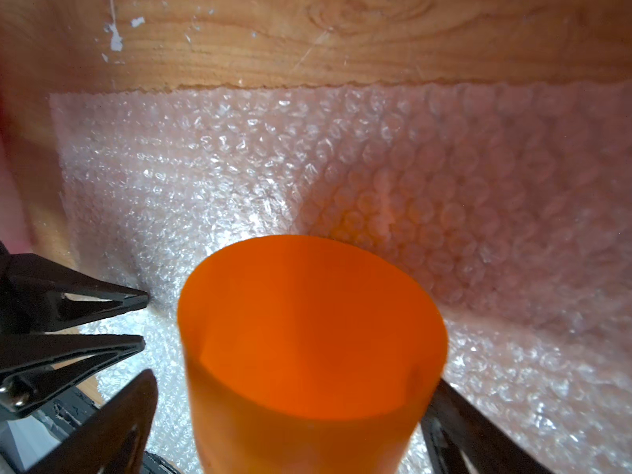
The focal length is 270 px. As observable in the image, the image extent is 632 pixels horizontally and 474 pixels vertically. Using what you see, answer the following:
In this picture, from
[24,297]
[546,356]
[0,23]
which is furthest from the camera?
[0,23]

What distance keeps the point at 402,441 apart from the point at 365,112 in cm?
10.6

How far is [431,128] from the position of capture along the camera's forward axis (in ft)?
0.344

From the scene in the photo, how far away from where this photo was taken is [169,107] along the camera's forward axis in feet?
0.462

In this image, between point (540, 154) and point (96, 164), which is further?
point (96, 164)

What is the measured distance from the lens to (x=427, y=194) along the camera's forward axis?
0.112 m

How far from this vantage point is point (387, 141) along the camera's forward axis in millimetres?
111

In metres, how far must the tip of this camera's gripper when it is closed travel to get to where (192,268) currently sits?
0.108

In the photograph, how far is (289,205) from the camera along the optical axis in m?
0.133

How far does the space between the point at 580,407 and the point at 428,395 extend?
3.14 inches

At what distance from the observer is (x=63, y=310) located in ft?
0.516

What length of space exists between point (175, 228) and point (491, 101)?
0.171 m

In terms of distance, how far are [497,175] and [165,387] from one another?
0.274 m

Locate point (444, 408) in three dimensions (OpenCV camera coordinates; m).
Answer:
(0.037, 0.047, 0.084)

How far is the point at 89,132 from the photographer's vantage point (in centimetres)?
16.8

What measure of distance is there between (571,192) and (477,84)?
0.149 ft

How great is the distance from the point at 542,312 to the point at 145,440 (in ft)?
0.489

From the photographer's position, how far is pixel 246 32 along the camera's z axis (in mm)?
116

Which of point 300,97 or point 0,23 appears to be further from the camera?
point 0,23

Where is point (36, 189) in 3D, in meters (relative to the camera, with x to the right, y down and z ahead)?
(-0.253, -0.040, 0.212)

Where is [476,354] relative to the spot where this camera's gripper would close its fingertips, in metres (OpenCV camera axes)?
(0.078, -0.002, 0.028)

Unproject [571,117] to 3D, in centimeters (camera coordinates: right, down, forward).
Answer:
(8.0, -3.5, 9.2)

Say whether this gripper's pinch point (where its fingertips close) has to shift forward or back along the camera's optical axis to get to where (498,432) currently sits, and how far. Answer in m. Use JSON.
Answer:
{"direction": "back", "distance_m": 0.024}

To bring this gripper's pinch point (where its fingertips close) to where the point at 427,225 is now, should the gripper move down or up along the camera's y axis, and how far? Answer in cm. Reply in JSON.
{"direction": "up", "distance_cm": 5.4}

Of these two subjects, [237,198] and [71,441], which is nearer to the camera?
[71,441]

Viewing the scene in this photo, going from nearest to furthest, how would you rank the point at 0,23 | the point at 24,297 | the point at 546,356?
the point at 546,356 < the point at 24,297 < the point at 0,23

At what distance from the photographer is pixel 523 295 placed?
11.1 centimetres
